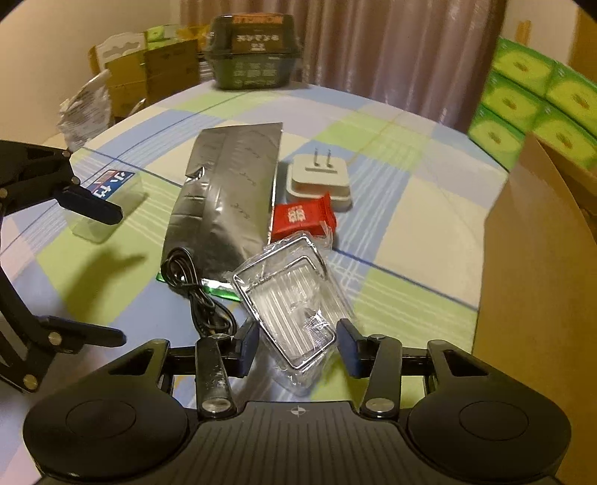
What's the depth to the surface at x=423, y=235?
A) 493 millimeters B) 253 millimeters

B

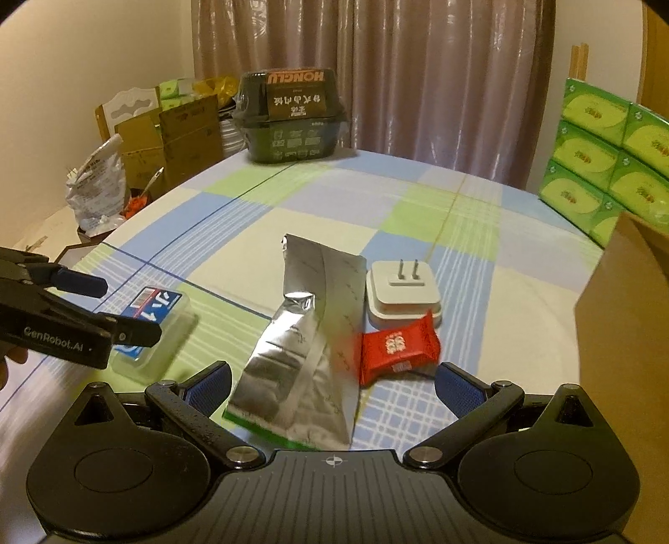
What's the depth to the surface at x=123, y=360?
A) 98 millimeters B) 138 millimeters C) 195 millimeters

C

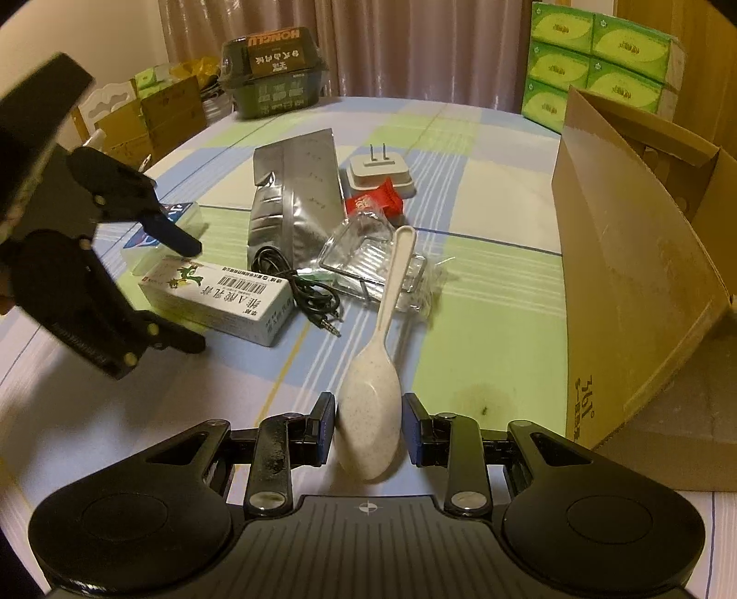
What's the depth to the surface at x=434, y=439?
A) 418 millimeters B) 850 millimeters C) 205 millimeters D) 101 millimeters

D

